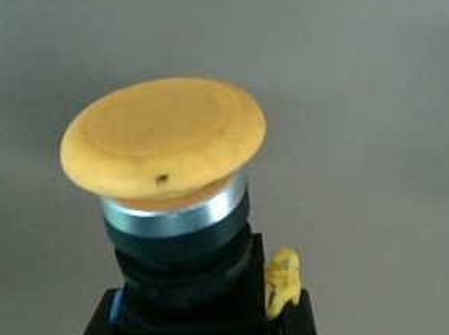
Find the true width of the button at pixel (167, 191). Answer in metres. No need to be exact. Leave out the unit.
0.04
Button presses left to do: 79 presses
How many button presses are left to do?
There are 79 presses left to do.
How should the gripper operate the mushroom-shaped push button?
Press down on its cap
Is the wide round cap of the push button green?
No, the cap is yellow-orange.
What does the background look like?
It is a plain, blurry grey surface.
